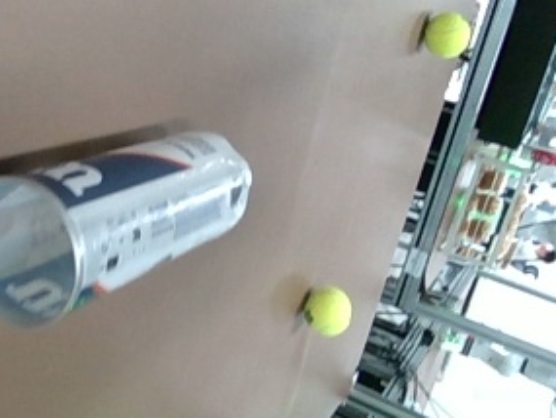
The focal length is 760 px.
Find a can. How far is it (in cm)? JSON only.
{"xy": [53, 237], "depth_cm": 36.2}
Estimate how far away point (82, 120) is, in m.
0.44
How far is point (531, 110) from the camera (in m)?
2.09
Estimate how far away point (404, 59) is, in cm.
109.9
